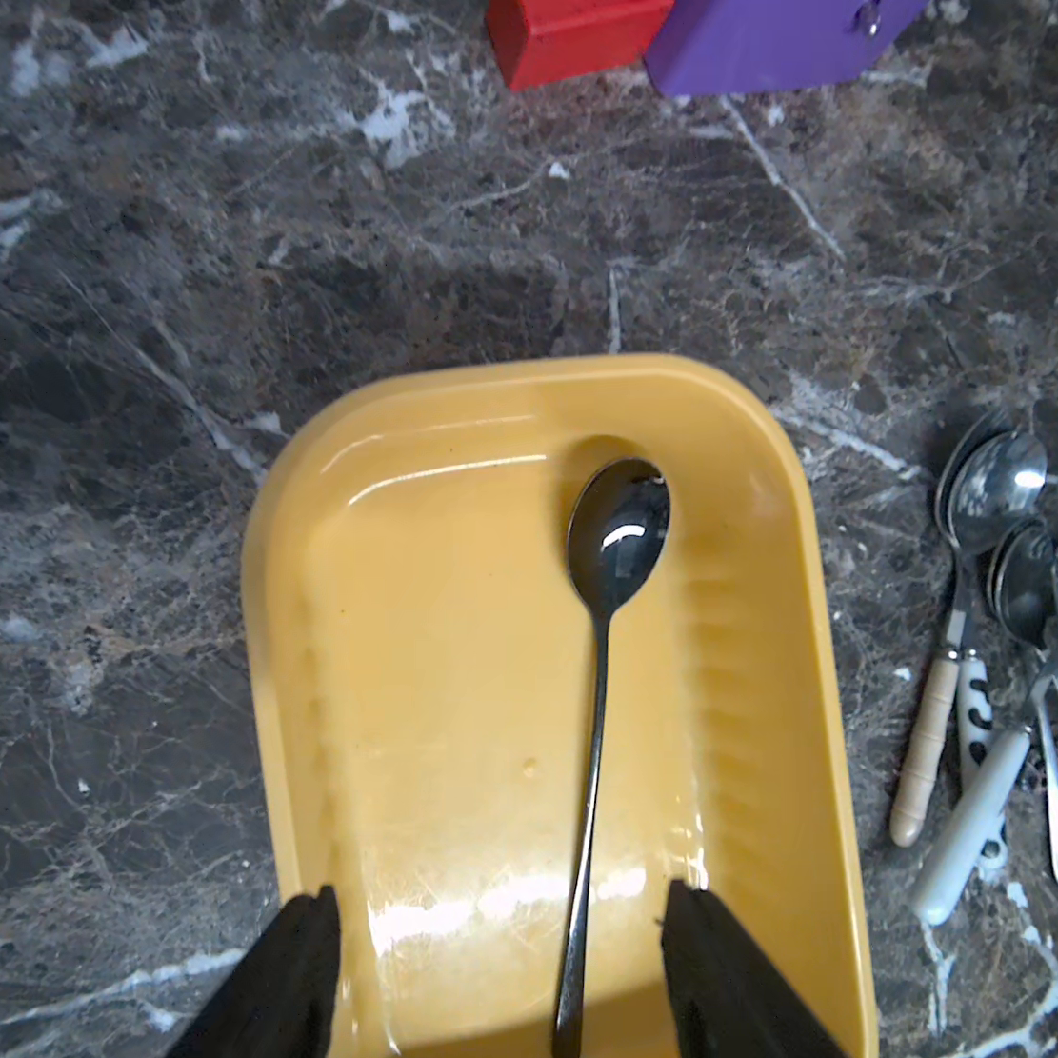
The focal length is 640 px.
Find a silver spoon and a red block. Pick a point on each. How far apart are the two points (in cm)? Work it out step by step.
Silver spoon: pixel (617, 521), depth: about 22.2 cm
Red block: pixel (553, 37), depth: about 22.1 cm
Offset across the image: about 15.8 cm
Depth offset = 22.2 - 22.1 = 0.1 cm
Total distance = sqrt(offset across the image^2 + depth offset^2) = sqrt(15.8^2 + 0.1^2) = 15.8 cm
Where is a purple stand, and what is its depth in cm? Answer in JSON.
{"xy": [731, 45], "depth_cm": 23.8}
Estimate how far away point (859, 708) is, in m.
0.274
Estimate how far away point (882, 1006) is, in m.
0.273
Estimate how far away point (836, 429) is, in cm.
27.2
